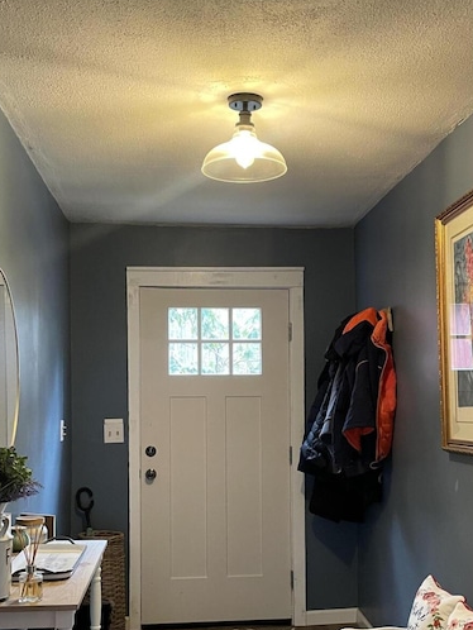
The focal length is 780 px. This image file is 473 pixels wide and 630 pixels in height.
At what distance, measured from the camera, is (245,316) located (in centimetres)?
447

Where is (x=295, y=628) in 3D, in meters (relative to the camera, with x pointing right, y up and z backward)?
(0.33, -1.74, -4.20)

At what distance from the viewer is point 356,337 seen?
12.5 feet

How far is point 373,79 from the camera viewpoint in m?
2.52

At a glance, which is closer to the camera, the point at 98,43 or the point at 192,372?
the point at 98,43

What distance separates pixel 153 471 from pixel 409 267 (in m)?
1.84

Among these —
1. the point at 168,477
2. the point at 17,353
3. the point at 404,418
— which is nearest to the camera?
the point at 17,353

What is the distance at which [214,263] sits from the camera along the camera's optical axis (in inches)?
175

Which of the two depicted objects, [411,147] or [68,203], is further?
[68,203]

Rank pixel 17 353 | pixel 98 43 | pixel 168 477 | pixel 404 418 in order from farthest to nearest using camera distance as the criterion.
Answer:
1. pixel 168 477
2. pixel 404 418
3. pixel 17 353
4. pixel 98 43

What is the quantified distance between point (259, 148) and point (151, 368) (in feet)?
6.51

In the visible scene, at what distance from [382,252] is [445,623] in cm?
196

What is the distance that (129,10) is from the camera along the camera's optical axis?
2088 millimetres

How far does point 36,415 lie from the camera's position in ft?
10.6

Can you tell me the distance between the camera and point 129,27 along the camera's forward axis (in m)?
2.18

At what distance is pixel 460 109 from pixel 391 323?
122 centimetres

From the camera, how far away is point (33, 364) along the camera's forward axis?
3183mm

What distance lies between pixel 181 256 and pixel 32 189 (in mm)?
1279

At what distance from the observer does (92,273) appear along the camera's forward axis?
439 cm

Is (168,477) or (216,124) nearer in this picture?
(216,124)

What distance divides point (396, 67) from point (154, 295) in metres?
2.28

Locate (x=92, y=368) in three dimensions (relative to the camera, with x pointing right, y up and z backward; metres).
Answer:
(-0.80, -0.30, -4.33)

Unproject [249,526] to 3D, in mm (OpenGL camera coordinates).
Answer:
(75, -1201, -4332)
